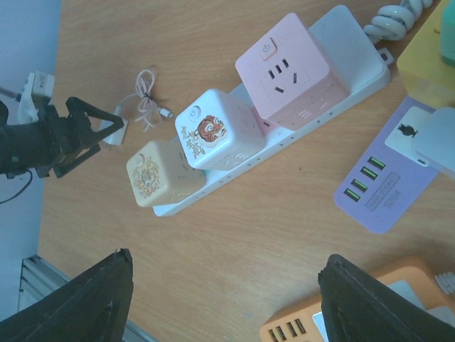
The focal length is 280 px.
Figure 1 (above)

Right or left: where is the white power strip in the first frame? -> right
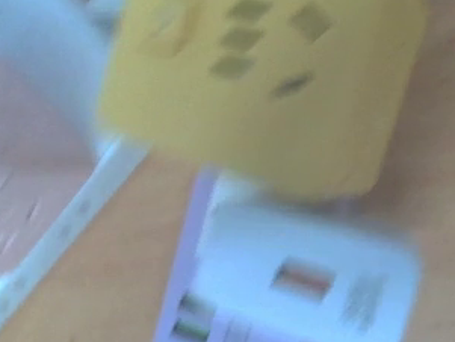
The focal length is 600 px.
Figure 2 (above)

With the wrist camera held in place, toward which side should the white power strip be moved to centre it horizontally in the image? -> right
